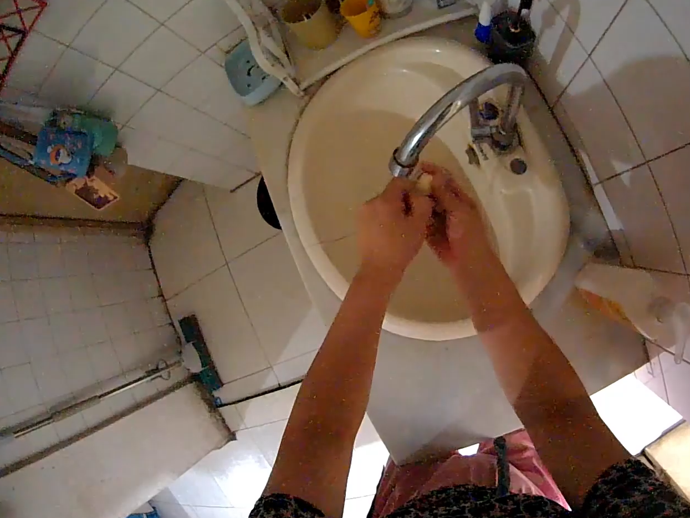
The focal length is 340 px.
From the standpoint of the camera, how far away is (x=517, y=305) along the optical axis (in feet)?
1.133

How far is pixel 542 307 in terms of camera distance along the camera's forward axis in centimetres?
48.9

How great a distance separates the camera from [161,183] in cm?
153.1

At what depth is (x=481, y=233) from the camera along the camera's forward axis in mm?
360

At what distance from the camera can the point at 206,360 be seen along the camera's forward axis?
149.2 cm

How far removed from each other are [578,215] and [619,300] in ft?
0.556

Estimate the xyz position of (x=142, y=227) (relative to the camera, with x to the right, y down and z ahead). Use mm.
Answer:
(-1089, -151, 1587)

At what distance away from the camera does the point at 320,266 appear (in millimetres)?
615

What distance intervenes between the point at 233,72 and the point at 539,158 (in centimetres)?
61.9

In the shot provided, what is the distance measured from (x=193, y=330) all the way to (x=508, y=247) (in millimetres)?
1487

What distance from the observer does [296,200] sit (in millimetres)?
620

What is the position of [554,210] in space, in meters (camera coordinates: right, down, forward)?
(0.329, -0.076, 0.464)

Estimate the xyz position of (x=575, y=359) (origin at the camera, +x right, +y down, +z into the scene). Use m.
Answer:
(0.394, 0.184, 0.479)

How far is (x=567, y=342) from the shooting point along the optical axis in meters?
0.479

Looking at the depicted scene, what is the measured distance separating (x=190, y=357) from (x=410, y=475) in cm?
126.8

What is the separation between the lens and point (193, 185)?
5.095 feet

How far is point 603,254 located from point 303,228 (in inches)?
20.97

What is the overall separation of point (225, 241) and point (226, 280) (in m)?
0.174
